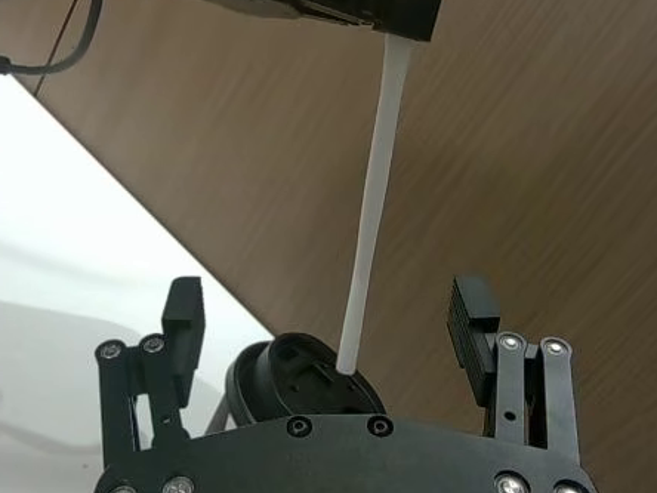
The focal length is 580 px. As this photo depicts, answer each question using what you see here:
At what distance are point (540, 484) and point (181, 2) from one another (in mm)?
539

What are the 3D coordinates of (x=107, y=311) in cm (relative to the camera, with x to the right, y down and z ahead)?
(-16.7, 4.9, 43.2)

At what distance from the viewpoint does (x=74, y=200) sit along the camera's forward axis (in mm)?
535

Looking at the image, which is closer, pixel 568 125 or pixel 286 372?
pixel 286 372

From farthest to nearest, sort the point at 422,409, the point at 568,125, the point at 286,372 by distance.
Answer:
the point at 422,409
the point at 568,125
the point at 286,372

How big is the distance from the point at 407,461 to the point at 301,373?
17.6cm

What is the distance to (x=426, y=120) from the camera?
439 mm

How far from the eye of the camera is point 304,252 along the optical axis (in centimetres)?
48.9

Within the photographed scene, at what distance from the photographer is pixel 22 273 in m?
0.41

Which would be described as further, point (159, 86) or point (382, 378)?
point (159, 86)

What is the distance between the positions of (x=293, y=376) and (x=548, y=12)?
11.87 inches

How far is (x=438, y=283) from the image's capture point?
0.44m

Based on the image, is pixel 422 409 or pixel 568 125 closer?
pixel 568 125

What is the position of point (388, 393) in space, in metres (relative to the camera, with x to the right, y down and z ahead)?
(0.046, 0.114, 0.465)

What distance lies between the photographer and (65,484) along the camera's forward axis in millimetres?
297

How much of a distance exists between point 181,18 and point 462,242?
0.34 meters

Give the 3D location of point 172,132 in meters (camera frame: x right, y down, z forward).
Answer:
(-0.150, -0.110, 0.546)

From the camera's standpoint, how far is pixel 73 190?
554 millimetres

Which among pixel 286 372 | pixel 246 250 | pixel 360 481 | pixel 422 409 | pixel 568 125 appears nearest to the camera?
pixel 360 481

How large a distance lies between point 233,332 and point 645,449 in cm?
31.3

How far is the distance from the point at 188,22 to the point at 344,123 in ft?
0.65

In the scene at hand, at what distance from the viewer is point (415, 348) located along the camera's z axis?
45.3 cm

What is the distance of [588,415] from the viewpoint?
403 mm
